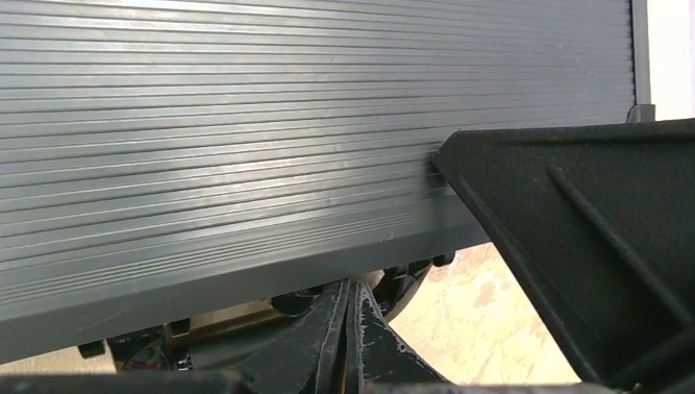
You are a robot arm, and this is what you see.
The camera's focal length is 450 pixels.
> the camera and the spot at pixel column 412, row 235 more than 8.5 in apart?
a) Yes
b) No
b) No
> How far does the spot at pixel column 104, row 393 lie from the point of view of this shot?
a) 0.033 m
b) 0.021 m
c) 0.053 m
a) 0.033 m
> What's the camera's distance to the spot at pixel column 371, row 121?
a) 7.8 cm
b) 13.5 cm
b) 13.5 cm
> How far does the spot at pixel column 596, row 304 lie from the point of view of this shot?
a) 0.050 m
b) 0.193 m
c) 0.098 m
c) 0.098 m
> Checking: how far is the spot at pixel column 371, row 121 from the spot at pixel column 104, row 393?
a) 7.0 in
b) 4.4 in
b) 4.4 in
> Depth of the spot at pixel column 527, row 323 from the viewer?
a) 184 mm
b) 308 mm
b) 308 mm
